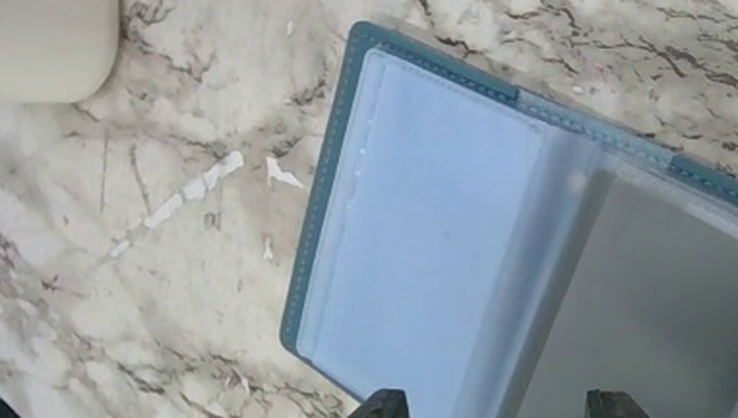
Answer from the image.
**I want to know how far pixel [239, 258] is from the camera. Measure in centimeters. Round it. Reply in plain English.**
The z-distance from the camera to pixel [239, 258] is 30 centimeters.

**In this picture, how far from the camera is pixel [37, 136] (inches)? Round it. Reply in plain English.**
In this image, the depth of pixel [37, 136] is roughly 15 inches.

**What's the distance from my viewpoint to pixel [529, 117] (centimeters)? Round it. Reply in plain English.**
Relative to the camera, pixel [529, 117] sits at a depth of 20 centimeters.

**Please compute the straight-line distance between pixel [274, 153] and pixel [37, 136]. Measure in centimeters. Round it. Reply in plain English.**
The segment joining pixel [274, 153] and pixel [37, 136] has a length of 14 centimeters.

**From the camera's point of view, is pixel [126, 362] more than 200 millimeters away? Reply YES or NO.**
YES

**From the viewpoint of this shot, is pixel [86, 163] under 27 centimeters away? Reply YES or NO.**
NO

